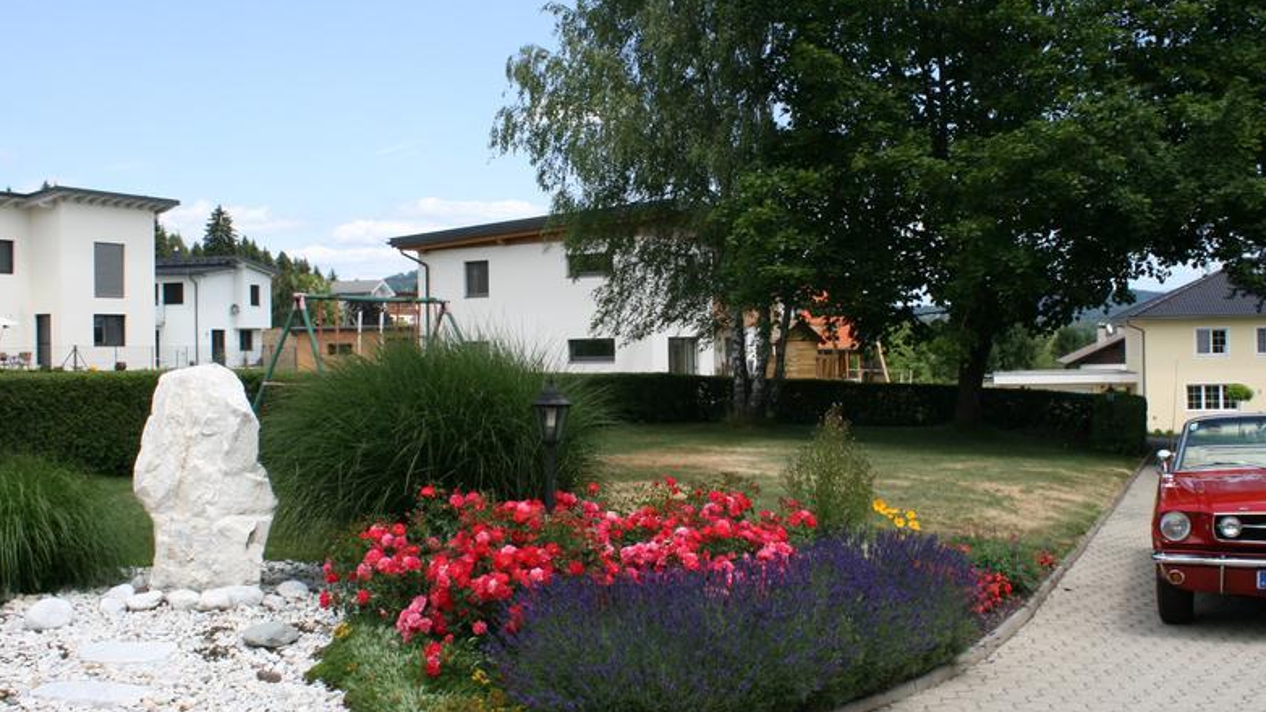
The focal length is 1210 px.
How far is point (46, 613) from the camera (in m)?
7.25
